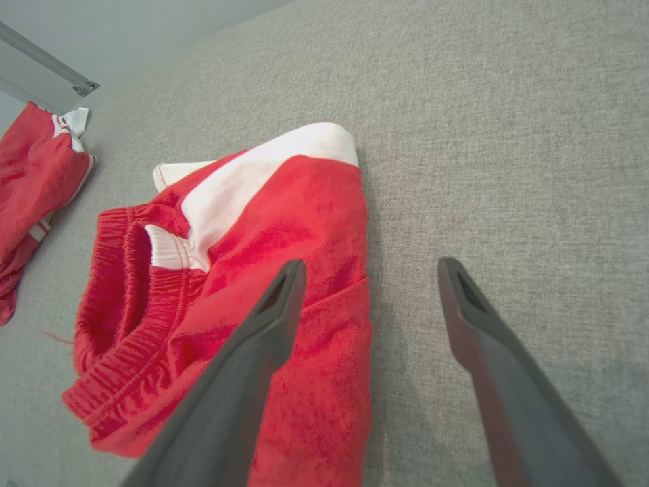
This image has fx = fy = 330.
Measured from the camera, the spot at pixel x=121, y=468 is 8.4 in away.
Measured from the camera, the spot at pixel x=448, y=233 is 5.6 in away.
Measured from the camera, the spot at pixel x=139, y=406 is 5.4 in away.
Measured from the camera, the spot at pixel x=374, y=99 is 7.5 in away.
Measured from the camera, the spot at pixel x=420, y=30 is 7.7 in away.
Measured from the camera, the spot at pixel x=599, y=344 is 4.1 in away.
